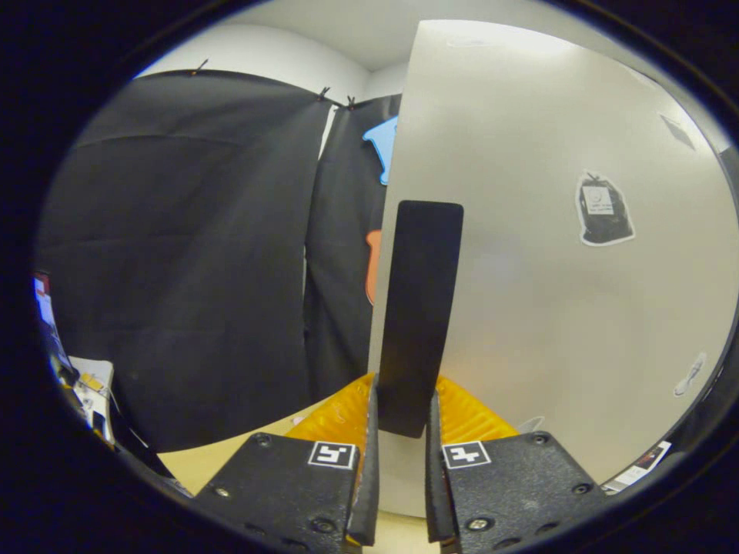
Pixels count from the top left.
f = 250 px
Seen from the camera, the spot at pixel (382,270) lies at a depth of 16.2 cm.
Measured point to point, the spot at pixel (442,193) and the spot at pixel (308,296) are 55.1 cm apart.
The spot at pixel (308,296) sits 64.8 cm from the camera.
